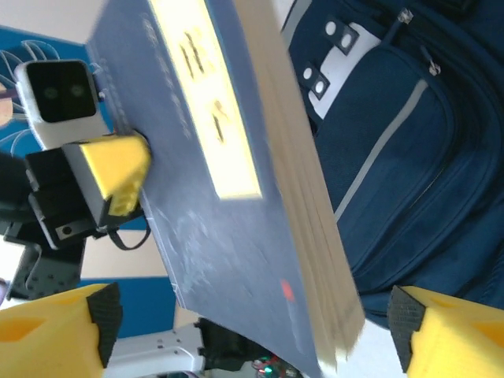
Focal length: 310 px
Question: Measure how far the bag located at <402, 78> is from the gripper's fingertips.
Answer: 25.7 cm.

Question: By how much should the gripper move forward to bring its tips level with the book located at <194, 74>?
Answer: 6.1 cm.

Question: Sideways move to line up with the book located at <194, 74>, please.
Answer: Left by 2.4 cm.

